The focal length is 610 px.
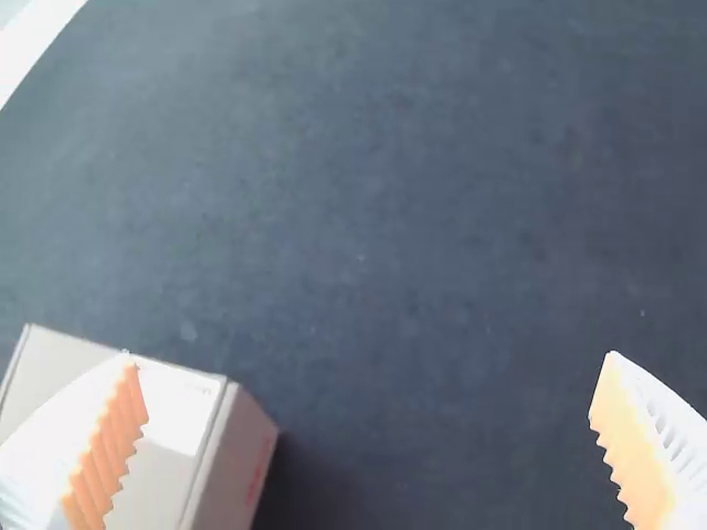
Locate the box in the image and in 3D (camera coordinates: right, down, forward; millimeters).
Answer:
(189, 436), at (-92, 85, 306)

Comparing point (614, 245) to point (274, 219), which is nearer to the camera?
point (614, 245)

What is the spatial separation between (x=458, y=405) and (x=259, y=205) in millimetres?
243

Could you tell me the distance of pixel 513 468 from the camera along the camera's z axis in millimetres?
363

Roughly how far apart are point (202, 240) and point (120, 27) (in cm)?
48.0

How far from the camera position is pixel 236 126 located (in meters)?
0.57

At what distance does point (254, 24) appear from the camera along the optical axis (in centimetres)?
68.2

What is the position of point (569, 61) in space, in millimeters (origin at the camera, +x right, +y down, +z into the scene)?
(217, -227, 565)

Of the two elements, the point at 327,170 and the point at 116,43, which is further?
the point at 116,43

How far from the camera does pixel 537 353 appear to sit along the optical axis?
404 mm

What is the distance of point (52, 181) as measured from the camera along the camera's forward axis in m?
0.59

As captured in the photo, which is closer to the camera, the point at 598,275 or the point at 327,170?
the point at 598,275

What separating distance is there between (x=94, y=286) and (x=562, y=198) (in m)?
0.41

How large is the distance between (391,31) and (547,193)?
28.1cm

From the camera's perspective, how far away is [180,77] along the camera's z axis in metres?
0.64

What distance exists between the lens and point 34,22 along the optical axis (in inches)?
32.34

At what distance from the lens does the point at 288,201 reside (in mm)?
510

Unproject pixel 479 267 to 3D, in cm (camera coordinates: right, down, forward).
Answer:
(8.8, -0.8, 44.8)
